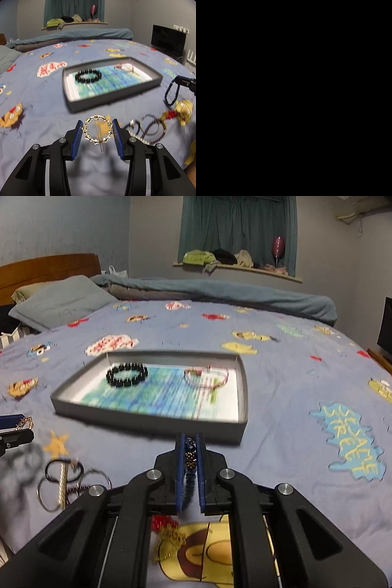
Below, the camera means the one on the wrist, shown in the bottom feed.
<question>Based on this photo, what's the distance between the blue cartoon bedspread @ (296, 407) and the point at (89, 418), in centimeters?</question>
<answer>31.4 cm.</answer>
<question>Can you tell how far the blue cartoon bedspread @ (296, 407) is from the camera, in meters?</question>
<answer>0.268 m.</answer>
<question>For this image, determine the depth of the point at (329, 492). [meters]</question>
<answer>0.145 m.</answer>
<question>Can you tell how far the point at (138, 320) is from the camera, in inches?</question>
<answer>28.3 in.</answer>
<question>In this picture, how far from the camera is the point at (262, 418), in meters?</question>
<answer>0.247 m.</answer>
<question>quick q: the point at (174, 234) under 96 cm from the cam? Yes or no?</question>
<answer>No.</answer>
